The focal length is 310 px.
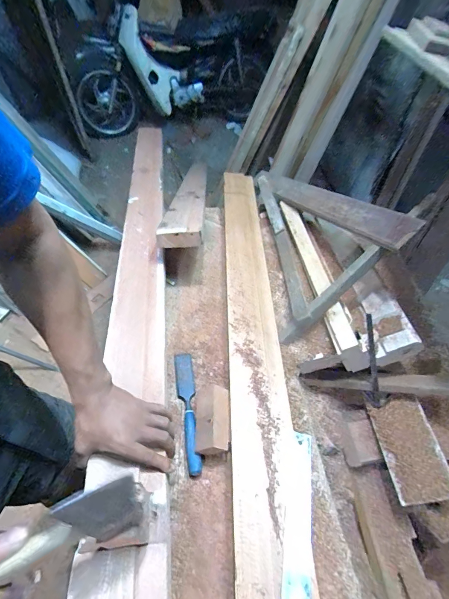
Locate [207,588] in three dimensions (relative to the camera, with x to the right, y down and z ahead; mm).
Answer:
(-24, 410, 435)

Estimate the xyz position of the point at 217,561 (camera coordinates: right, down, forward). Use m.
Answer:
(-0.010, 0.390, 0.455)

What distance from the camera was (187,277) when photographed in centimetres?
87.2

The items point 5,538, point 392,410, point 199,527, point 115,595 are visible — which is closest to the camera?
point 5,538

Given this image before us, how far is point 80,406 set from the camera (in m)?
0.43

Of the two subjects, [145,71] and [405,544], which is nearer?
[405,544]

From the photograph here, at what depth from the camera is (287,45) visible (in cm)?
122.8

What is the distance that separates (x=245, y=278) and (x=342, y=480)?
51.8 cm

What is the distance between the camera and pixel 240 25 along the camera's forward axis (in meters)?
1.89

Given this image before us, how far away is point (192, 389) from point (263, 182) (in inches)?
31.71

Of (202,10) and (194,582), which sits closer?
(194,582)

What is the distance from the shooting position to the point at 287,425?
0.55 m

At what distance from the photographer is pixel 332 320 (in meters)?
0.68

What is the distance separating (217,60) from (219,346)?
239.0 centimetres

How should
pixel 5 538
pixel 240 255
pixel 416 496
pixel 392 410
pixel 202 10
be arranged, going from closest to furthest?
pixel 5 538, pixel 416 496, pixel 392 410, pixel 240 255, pixel 202 10

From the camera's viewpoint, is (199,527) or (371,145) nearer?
(199,527)

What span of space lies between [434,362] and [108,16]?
283.8 centimetres

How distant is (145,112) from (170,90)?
248 millimetres

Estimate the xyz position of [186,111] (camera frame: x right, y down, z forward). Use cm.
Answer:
(-29.3, -144.4, 234.9)

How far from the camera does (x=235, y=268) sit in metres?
0.83

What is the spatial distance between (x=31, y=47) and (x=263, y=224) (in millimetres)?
2018

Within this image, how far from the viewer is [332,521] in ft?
1.59

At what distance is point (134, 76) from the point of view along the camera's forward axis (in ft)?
7.27
